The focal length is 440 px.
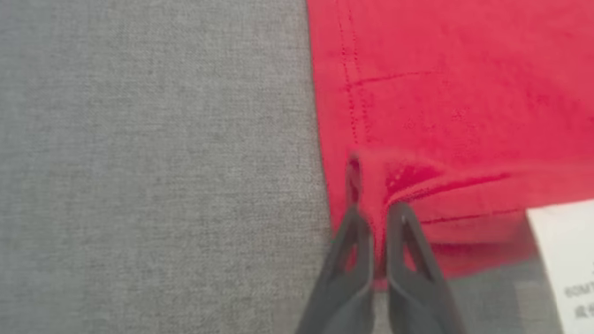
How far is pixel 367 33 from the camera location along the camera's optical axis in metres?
0.180

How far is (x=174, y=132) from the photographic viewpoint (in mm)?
166

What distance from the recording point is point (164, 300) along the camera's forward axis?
146 mm

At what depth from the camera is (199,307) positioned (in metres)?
0.146

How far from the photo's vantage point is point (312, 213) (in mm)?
155

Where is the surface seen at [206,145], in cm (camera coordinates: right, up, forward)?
(-3.1, 0.8, 16.4)

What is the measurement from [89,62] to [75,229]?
0.208 feet

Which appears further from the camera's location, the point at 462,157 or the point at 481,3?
the point at 481,3

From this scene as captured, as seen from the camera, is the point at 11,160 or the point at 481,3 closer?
the point at 11,160

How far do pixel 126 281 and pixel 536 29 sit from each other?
0.193m

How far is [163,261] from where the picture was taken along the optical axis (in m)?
0.150

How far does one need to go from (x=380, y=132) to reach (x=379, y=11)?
0.059m

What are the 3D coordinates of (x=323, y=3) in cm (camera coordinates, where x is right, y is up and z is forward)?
(1.1, 7.0, 18.7)

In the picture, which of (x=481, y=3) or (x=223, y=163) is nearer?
(x=223, y=163)

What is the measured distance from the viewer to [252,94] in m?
0.172

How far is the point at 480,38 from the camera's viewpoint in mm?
181

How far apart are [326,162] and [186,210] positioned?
50 millimetres

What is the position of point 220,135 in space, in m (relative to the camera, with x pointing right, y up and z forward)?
(-0.027, 0.011, 0.166)

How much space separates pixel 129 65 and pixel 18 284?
81 mm

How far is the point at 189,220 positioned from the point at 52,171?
4.8cm

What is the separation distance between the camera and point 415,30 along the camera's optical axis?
0.595ft
